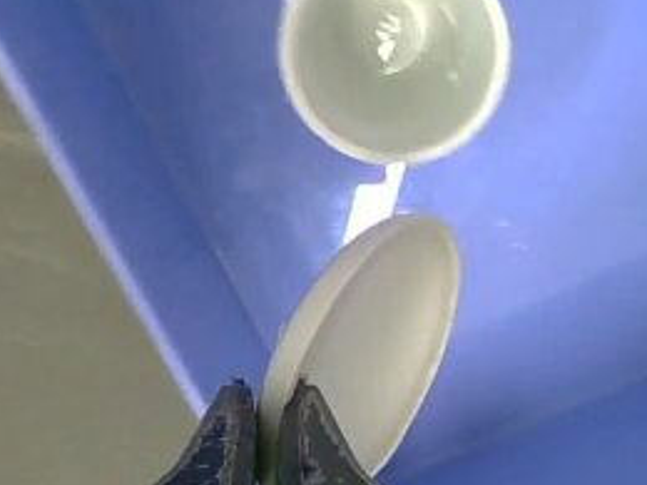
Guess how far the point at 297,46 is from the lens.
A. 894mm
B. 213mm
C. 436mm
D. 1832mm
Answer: B
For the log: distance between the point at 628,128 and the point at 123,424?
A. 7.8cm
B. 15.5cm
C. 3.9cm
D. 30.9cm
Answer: B
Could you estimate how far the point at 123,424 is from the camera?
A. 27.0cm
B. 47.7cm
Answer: A
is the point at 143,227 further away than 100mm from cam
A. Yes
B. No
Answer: A
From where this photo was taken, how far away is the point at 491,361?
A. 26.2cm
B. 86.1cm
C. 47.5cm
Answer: A
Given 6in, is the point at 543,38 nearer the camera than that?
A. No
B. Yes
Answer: A
